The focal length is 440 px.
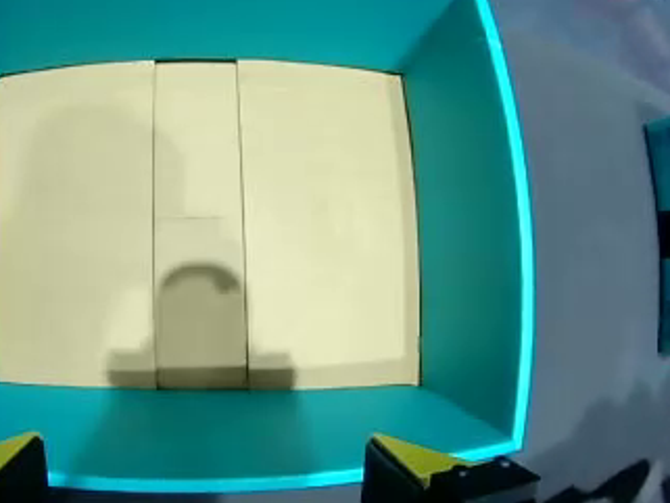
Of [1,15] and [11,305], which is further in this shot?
[11,305]

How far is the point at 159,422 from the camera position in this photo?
0.241 m

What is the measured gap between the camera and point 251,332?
32.4cm

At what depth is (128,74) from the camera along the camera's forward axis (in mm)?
307

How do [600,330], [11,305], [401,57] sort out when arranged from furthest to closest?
1. [600,330]
2. [401,57]
3. [11,305]

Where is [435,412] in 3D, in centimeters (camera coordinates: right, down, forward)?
(7.3, 10.7, 28.6)

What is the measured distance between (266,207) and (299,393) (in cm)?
14.3

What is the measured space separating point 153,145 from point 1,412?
0.227m

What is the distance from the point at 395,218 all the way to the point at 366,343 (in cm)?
10.3

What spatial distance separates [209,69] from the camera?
0.326m

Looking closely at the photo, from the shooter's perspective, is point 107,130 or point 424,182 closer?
point 107,130

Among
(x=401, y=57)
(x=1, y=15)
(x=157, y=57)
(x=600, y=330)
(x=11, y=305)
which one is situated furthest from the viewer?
(x=600, y=330)

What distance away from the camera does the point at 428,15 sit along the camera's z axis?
288mm

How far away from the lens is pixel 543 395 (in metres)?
0.408

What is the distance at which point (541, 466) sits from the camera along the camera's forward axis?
40.8 cm

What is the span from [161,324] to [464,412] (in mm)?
229

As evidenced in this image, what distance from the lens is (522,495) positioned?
0.070 m

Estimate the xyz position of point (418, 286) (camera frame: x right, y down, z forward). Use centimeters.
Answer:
(7.1, 2.8, 36.6)

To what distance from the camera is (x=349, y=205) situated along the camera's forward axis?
352 millimetres

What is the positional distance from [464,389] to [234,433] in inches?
6.36

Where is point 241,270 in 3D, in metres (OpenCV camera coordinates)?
(-0.070, 0.014, 0.325)

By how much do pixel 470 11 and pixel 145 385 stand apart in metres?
0.354

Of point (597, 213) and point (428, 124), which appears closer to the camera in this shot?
point (428, 124)
